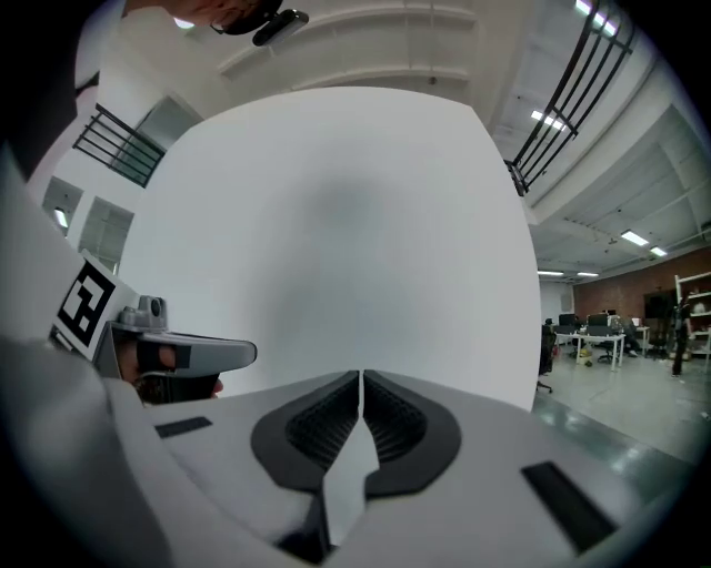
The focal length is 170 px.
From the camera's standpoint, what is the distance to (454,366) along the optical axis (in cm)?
31.9

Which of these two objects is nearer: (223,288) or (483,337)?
(483,337)

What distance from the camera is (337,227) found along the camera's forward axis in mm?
412

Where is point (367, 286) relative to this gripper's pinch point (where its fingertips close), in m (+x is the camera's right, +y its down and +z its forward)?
(0.028, -0.052, 0.268)

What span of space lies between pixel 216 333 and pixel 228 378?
6.00 inches

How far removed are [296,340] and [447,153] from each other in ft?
2.244

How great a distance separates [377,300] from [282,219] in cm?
36.2

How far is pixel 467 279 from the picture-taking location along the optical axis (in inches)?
13.22

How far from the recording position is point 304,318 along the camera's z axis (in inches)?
15.41

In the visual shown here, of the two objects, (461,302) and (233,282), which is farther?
(233,282)

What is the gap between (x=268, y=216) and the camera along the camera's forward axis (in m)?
0.467

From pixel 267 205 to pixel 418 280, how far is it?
1.682 feet

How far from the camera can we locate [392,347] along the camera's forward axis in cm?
34.7

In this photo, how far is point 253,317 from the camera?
0.420 meters

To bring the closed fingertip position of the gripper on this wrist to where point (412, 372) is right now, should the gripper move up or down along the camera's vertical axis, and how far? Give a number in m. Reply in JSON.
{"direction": "down", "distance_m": 0.135}

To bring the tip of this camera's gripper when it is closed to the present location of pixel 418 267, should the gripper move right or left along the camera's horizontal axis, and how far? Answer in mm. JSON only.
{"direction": "right", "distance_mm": 141}

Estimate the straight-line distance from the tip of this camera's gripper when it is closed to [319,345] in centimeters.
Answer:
29.5

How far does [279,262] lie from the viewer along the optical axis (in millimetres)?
429

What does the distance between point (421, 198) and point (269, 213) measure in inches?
17.75

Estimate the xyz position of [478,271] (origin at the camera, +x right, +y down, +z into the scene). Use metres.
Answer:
(0.274, -0.034, 0.333)

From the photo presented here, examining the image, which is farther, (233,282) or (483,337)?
(233,282)

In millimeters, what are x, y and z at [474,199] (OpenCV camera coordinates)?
(307, -230, 358)

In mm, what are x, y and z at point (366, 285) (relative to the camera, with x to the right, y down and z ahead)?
(18, -1, 375)

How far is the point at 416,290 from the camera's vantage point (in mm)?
354

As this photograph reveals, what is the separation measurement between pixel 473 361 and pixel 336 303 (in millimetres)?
343
